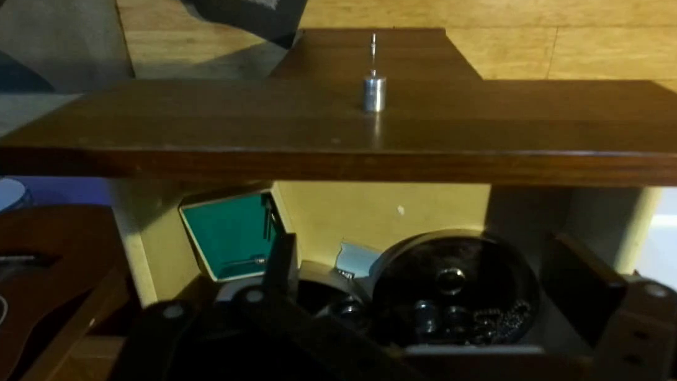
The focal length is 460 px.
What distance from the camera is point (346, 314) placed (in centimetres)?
26.6

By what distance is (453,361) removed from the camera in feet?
0.306

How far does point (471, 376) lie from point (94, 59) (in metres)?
1.443

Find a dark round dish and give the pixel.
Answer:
(452, 268)

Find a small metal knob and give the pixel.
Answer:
(375, 93)

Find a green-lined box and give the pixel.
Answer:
[224,232]

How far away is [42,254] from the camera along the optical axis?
714 millimetres

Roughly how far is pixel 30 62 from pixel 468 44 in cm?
122.0

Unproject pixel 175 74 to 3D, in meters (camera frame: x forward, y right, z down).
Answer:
(1.291, -0.463, -0.328)

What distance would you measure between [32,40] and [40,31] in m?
0.039

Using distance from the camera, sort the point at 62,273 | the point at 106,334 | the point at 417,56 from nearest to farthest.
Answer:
1. the point at 106,334
2. the point at 62,273
3. the point at 417,56

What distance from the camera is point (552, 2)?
1134mm

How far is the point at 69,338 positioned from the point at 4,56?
54.07 inches

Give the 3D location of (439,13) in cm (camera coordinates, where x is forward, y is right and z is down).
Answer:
(116.1, 25.5, -44.7)

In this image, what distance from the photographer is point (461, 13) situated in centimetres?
115.8

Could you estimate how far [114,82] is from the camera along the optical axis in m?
1.303

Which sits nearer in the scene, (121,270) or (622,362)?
(622,362)

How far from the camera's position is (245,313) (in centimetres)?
10.9

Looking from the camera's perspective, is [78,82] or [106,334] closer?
[106,334]

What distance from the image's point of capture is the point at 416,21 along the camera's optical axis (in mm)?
1173
